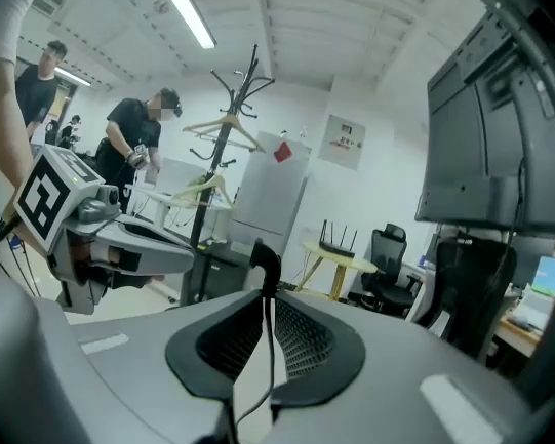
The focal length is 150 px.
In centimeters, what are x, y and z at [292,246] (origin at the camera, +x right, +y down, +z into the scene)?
(17.3, 27.6, 171.1)

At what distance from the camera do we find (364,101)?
5.013 ft

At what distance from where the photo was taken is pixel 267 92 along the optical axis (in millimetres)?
1799

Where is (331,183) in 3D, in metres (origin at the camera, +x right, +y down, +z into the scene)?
(0.606, -0.429, 1.641)

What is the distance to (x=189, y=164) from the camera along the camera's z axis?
905 mm

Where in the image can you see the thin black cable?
(272, 352)

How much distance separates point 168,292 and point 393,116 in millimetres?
3115

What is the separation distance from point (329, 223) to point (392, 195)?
2.856ft

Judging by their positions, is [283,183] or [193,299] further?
[283,183]

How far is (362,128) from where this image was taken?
1559 mm

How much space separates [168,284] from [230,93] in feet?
4.827

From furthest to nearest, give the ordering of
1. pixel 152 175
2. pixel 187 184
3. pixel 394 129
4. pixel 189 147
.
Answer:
pixel 189 147, pixel 394 129, pixel 152 175, pixel 187 184

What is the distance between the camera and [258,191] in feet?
4.256

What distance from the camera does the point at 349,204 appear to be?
164.5 cm

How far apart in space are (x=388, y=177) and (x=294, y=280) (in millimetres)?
1641

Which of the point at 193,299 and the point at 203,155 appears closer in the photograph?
the point at 193,299

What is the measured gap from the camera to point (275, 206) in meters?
1.330

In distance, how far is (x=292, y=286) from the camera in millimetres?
1725
